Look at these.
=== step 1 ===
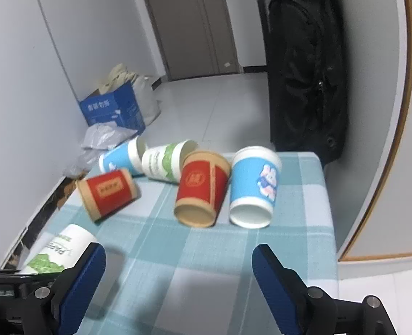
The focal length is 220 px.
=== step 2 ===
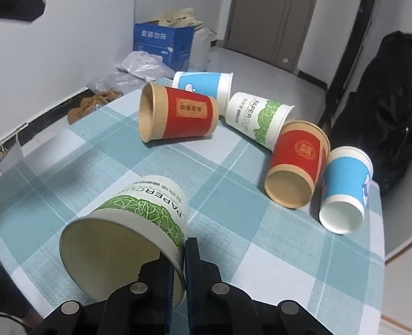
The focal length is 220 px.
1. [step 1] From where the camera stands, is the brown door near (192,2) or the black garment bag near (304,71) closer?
It's the black garment bag.
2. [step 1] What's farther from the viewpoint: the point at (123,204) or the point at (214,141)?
My answer is the point at (214,141).
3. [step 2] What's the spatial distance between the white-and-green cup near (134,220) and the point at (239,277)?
It comes to 0.117 metres.
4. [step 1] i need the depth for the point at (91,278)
Estimated at 0.082 metres.
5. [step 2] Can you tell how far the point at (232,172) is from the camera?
0.262 metres from the camera.
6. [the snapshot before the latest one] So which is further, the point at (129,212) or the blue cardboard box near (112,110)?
The blue cardboard box near (112,110) is deeper.
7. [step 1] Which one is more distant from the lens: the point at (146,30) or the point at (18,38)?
That's the point at (146,30).
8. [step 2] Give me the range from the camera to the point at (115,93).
It's about 0.991 metres away.
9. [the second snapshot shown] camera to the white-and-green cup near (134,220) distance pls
Roughly 0.099 metres.
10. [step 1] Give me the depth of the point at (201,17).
Roughly 2.082 metres.
